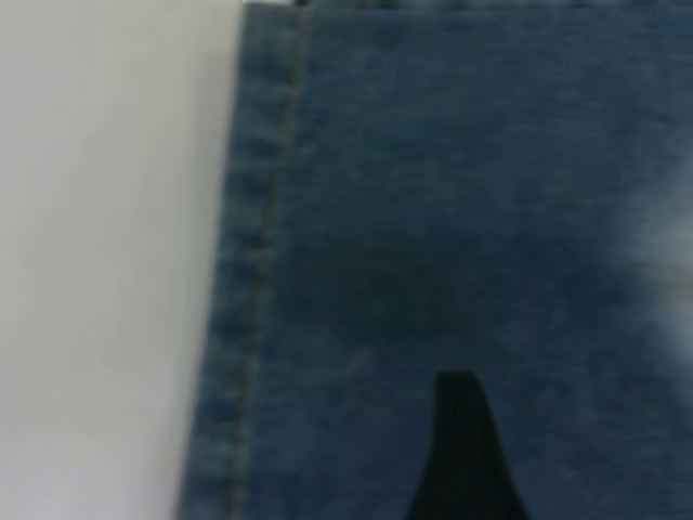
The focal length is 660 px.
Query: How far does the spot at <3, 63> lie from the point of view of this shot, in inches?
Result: Roughly 8.4 inches from the viewpoint.
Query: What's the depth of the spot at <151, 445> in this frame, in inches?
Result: Maybe 7.7 inches.
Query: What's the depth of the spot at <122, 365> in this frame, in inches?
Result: About 7.9 inches.
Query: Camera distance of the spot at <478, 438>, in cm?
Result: Estimated at 10.0 centimeters.
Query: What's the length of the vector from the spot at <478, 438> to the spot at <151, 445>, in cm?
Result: About 12.6 centimeters, straight-line.
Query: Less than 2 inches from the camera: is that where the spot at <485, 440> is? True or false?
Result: false
